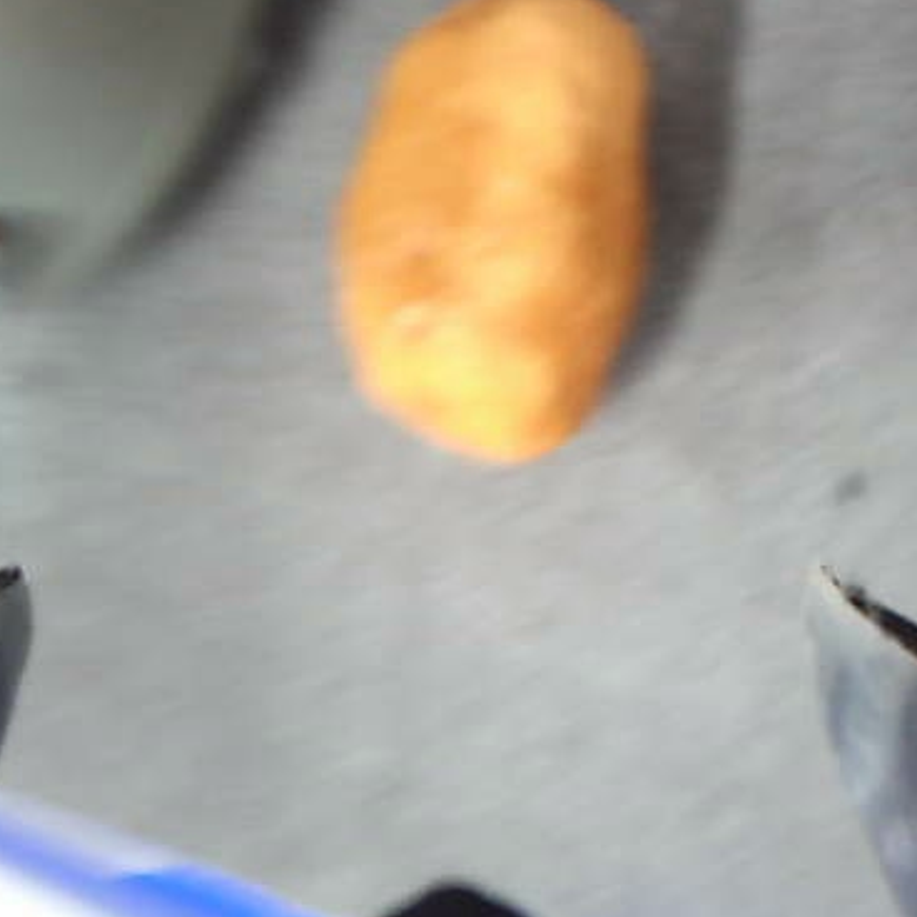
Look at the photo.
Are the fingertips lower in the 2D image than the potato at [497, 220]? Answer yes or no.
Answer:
yes
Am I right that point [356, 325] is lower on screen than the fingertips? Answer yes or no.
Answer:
no
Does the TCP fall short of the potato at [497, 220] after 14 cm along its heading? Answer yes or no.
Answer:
no
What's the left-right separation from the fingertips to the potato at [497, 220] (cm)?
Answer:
right: 1.1 cm
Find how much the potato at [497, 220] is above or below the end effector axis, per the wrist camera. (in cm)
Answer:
up: 2.5 cm
